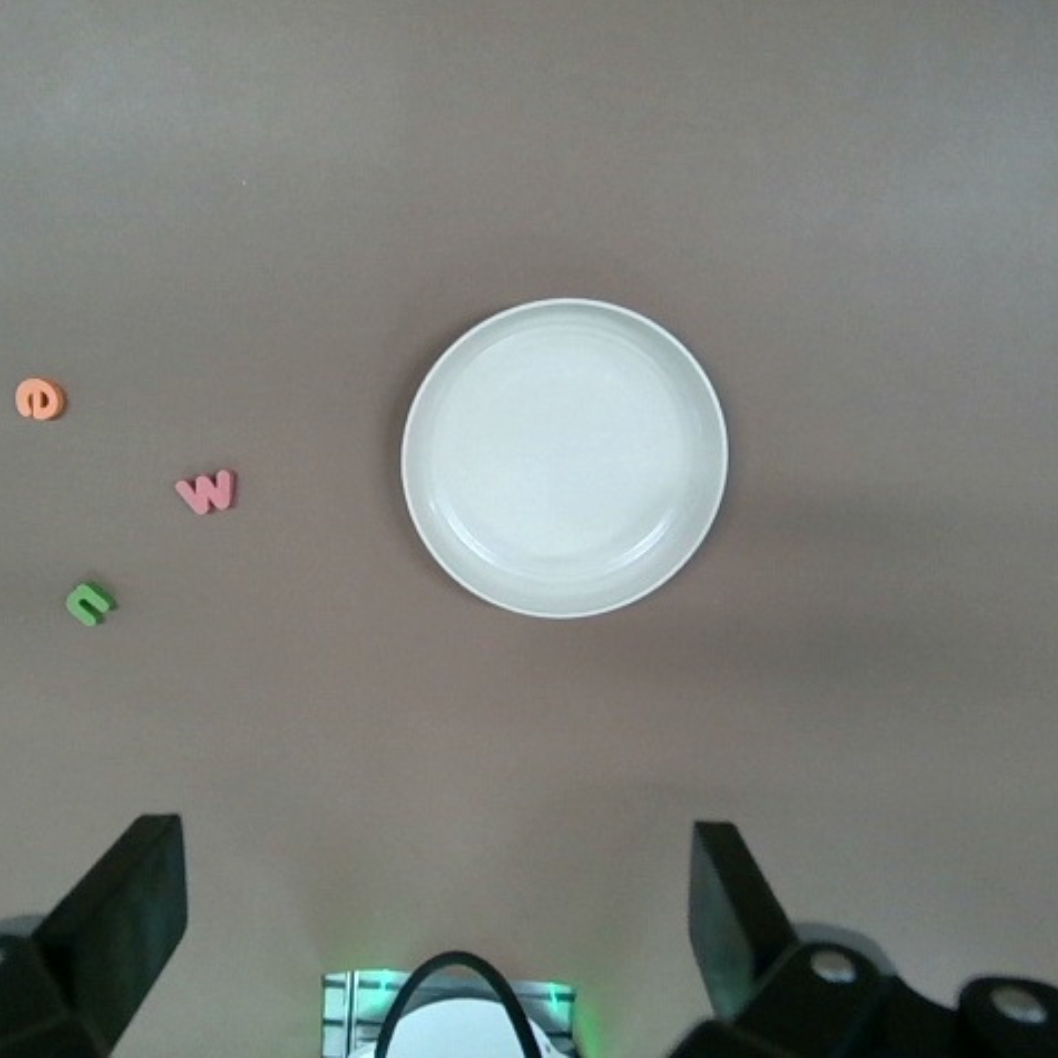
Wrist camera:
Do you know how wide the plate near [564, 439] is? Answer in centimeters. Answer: I'd say 19.8 centimeters.
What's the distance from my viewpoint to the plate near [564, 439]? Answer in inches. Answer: Looks like 21.2 inches.
